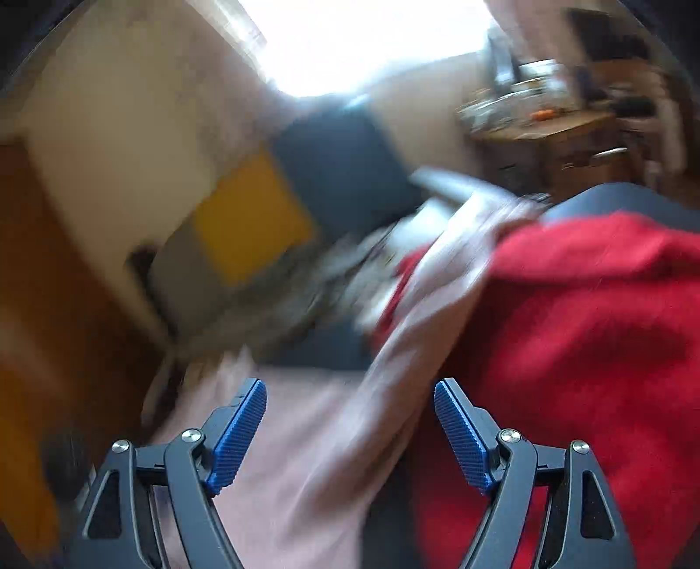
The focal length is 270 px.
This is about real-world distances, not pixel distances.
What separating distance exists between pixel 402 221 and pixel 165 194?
3.237 feet

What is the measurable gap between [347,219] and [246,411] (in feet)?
2.614

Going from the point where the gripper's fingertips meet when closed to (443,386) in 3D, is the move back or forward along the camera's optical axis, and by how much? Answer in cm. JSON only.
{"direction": "back", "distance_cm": 2.2}

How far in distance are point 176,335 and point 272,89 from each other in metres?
1.050

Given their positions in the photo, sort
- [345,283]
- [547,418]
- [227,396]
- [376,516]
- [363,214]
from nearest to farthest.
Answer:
[547,418] → [376,516] → [227,396] → [345,283] → [363,214]

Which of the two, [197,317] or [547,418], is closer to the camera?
[547,418]

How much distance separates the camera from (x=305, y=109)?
735 mm

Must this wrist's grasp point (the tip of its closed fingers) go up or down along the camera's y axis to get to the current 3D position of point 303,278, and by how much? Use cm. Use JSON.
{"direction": "up", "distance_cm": 11.7}

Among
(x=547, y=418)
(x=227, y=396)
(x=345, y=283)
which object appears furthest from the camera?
(x=345, y=283)

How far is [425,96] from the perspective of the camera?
0.865m

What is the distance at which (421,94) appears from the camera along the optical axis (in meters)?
0.860

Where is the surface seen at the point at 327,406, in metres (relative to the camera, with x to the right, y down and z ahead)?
(-0.020, 0.112, 0.293)

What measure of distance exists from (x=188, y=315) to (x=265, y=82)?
0.919 meters

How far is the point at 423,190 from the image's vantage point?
80.4 centimetres

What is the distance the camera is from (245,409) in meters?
0.092

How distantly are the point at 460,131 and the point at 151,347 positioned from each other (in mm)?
1912

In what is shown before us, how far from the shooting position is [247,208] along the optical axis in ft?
2.683

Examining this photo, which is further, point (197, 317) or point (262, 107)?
point (197, 317)

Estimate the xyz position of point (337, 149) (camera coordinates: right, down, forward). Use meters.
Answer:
(-0.028, -0.507, 0.771)

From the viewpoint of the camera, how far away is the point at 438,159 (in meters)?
1.009

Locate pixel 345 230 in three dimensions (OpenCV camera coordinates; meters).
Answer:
(-0.001, -0.239, 0.832)

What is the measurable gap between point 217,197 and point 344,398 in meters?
0.833

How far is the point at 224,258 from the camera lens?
0.863 metres

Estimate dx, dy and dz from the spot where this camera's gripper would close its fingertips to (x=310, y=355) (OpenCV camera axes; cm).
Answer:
(-5.3, 3.4, 25.9)

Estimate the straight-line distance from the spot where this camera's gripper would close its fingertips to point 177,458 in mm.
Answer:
87

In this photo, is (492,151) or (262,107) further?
(492,151)

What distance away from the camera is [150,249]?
1.015 meters
